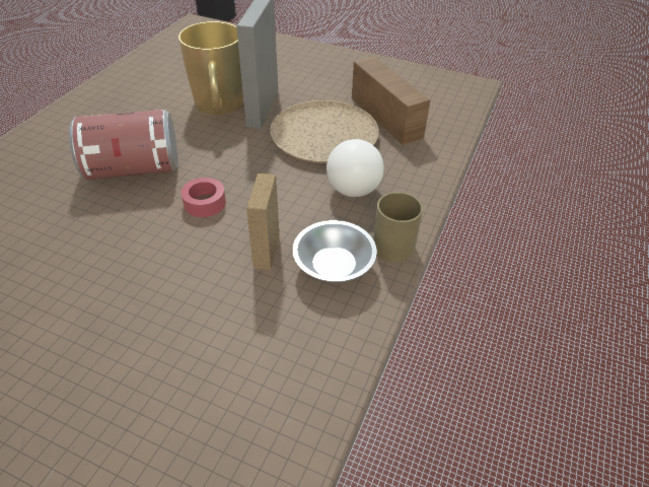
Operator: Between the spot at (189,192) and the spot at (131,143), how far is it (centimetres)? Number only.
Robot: 8.5
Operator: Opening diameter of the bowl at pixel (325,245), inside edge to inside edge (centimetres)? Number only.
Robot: 7.6
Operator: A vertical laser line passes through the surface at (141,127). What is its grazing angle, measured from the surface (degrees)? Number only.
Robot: 63
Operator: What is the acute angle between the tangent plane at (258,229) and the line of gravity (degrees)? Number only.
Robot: 0
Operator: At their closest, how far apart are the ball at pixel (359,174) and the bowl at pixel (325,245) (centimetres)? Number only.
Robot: 5.2
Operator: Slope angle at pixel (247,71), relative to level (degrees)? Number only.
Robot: 90
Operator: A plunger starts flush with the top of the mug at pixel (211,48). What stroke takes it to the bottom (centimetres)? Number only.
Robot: 9.7
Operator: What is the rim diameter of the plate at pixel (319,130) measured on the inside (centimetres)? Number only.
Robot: 14.3
